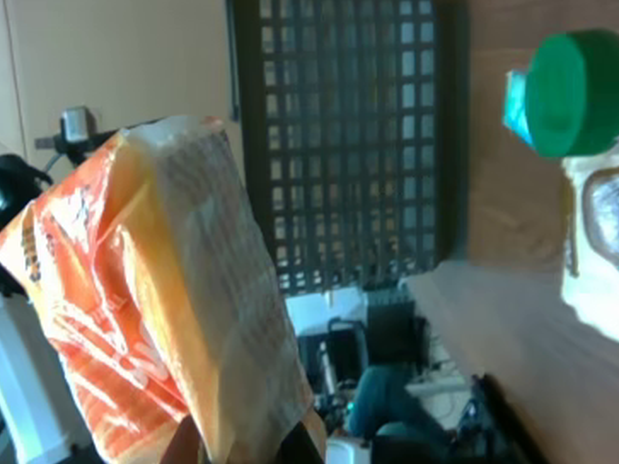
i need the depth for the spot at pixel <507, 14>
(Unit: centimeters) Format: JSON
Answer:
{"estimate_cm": 54.5}
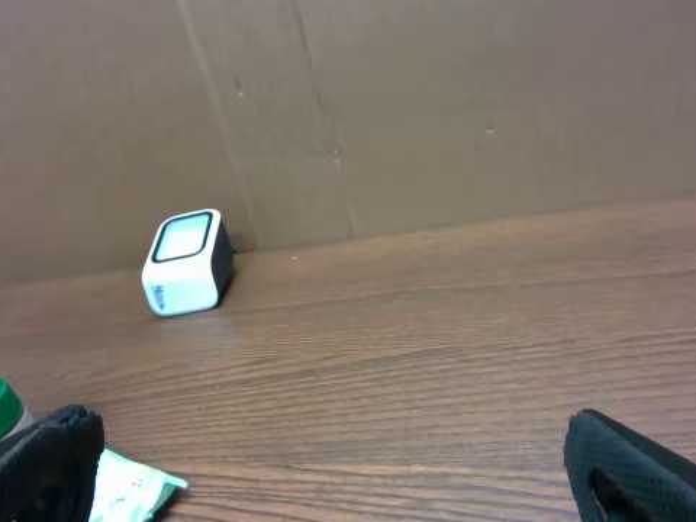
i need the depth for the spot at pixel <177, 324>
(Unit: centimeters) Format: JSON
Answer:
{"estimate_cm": 55.6}
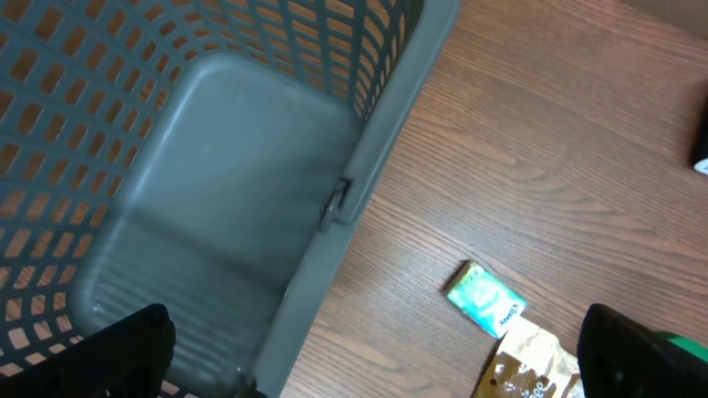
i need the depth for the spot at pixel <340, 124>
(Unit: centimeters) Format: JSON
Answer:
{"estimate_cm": 42.9}
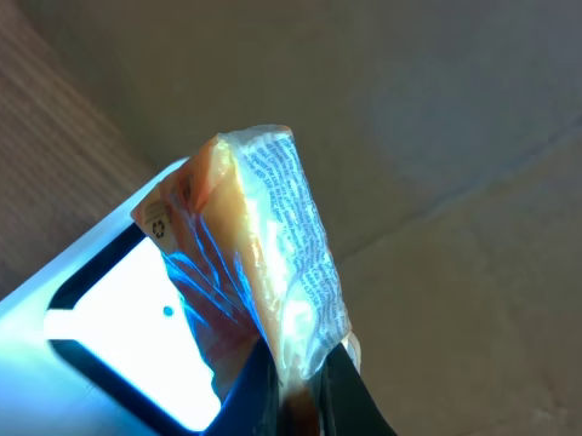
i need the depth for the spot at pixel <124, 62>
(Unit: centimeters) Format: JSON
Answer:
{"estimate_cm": 25.9}
